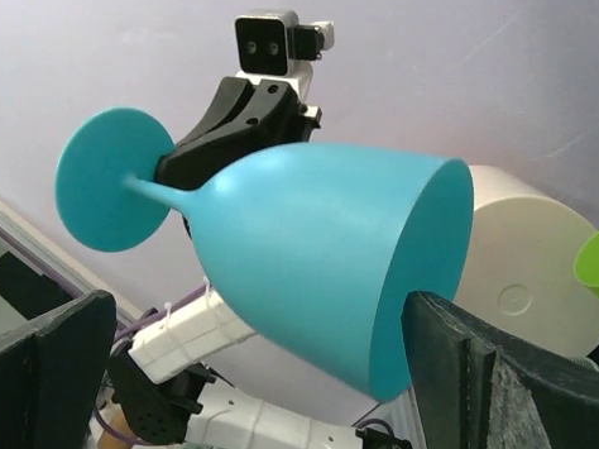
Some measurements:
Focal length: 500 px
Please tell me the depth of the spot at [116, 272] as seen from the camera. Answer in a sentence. In this image, the depth of the spot at [116, 272] is roughly 85.9 centimetres.
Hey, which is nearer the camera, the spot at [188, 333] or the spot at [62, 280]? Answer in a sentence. Of the spot at [188, 333] and the spot at [62, 280], the shallower in depth is the spot at [188, 333].
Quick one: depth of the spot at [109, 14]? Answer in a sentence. From the lens, the spot at [109, 14] is about 72.6 centimetres away.
